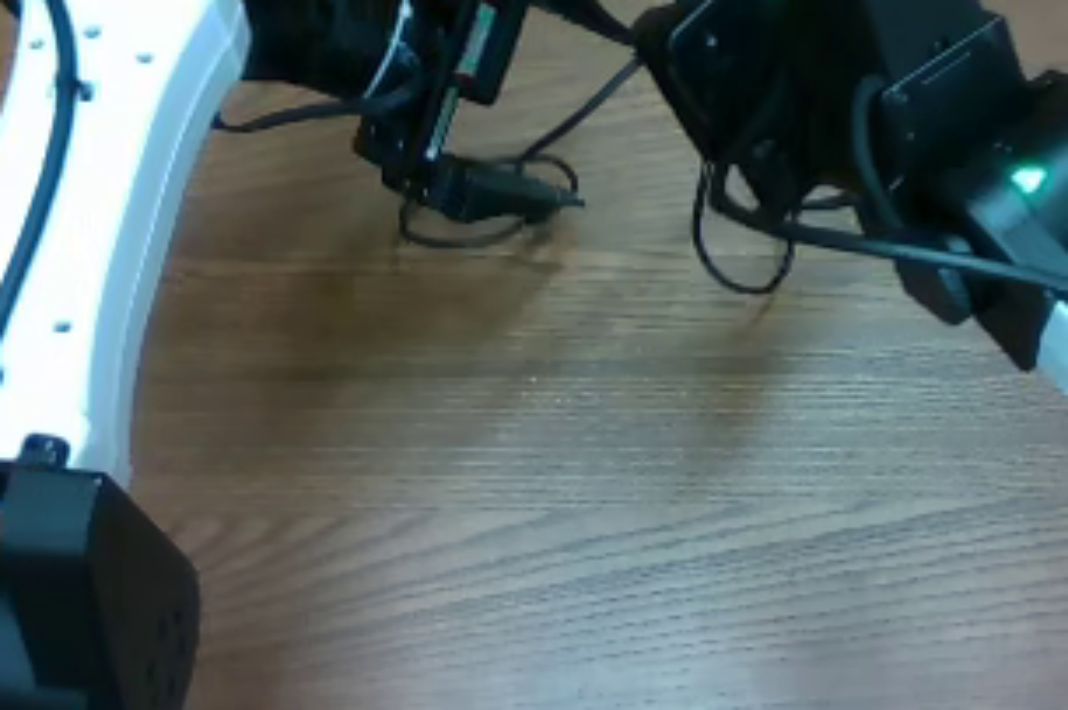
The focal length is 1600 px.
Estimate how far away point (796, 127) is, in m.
0.59
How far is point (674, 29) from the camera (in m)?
0.61
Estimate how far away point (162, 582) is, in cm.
49.0
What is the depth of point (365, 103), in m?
0.65
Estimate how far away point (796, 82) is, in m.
0.59
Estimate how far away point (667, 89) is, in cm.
63.6
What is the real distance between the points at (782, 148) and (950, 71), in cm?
9.7
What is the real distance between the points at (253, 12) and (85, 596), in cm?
21.4
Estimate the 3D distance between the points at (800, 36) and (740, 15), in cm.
8.7
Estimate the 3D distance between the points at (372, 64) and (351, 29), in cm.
1.7
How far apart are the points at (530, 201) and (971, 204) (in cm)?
25.5
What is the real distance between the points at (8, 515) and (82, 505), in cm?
2.0
